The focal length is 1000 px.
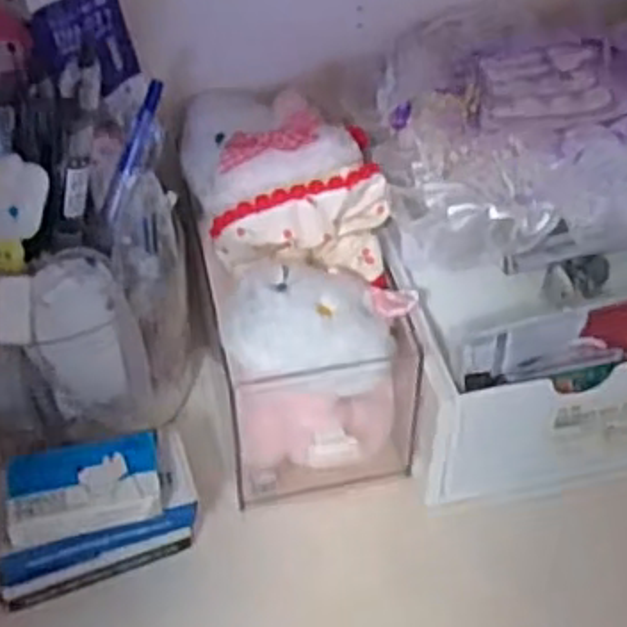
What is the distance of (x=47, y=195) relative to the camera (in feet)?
1.283

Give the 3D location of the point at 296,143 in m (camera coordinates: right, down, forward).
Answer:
(-0.007, -0.067, 0.394)

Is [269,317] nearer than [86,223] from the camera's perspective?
Yes

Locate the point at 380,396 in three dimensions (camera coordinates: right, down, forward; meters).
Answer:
(0.027, 0.034, 0.409)

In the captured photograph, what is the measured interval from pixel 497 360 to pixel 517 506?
0.216ft

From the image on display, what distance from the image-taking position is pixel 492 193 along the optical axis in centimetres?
37.9

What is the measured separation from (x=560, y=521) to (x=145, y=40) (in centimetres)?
26.8

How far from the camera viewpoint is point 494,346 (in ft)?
1.208

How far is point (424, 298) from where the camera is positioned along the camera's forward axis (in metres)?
0.415

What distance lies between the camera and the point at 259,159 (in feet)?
1.299

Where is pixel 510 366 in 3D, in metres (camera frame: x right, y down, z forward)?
(0.074, 0.020, 0.373)

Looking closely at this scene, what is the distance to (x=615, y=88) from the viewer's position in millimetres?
406

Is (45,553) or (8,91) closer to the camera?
(45,553)

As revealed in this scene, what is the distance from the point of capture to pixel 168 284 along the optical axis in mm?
420

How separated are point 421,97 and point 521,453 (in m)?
0.154

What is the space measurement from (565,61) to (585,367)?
0.139 m

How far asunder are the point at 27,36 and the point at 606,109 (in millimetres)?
240

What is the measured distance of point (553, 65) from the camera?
42.6cm

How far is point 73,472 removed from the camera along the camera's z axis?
370 millimetres

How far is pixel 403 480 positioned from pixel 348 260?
9.1 centimetres

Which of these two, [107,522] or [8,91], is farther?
[8,91]
